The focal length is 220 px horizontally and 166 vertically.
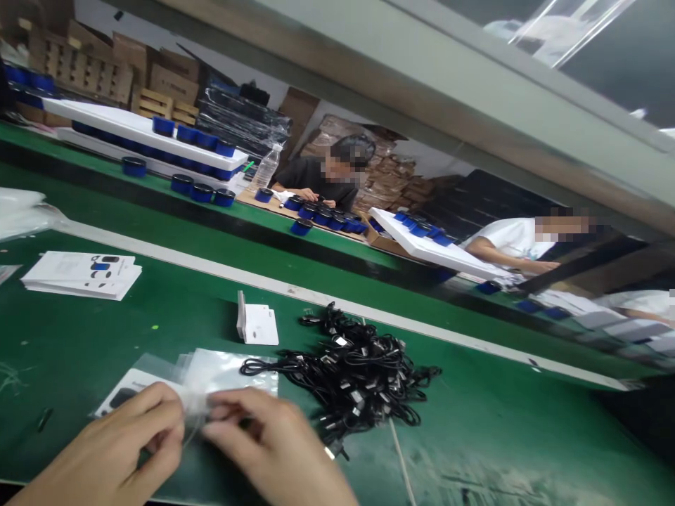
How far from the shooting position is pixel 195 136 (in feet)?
1.884

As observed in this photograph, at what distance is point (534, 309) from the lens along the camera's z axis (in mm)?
1258

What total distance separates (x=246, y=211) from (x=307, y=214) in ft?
0.790

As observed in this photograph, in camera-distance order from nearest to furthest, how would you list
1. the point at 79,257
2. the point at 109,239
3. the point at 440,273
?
1. the point at 79,257
2. the point at 109,239
3. the point at 440,273

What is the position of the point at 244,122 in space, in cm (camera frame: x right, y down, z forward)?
(-92.8, -176.8, 206.2)

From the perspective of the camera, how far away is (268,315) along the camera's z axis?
348 millimetres

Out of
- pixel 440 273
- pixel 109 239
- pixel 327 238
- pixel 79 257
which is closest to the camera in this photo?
pixel 79 257

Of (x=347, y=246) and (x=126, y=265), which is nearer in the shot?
(x=126, y=265)

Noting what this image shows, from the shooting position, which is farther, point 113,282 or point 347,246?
point 347,246

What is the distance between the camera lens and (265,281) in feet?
1.347

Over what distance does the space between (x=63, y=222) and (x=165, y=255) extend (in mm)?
176

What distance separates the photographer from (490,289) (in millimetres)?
1169

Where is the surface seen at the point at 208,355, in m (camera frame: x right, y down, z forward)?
(-0.158, 0.172, 0.243)

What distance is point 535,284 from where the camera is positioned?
1.323 metres

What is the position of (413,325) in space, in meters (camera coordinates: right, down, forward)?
(0.155, 0.211, 0.546)

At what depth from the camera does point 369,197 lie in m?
4.486

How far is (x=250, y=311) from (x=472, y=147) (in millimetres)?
721

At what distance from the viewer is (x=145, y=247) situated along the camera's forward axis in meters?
0.316

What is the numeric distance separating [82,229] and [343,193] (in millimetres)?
1084

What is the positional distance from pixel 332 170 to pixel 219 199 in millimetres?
572

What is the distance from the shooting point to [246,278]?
0.389 meters

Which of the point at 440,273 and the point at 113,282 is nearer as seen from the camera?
the point at 113,282

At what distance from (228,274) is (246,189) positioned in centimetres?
62.4
